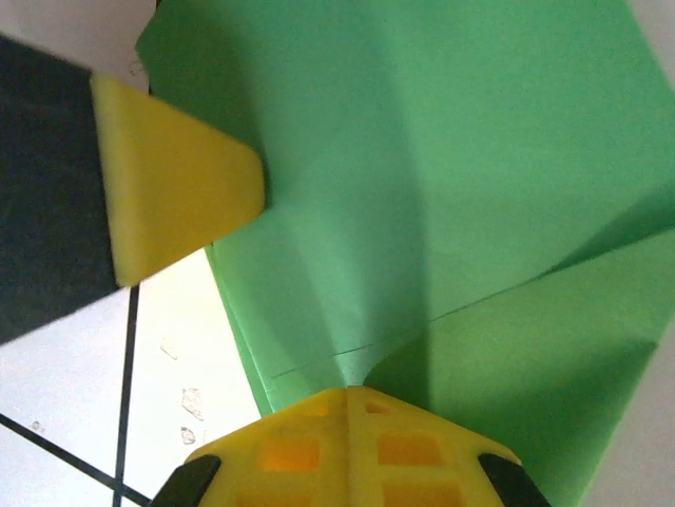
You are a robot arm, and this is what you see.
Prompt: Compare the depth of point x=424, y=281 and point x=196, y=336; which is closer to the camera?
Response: Point x=424, y=281

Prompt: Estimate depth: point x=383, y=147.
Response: About 8.9 cm

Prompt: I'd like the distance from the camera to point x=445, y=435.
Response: About 6.8 cm

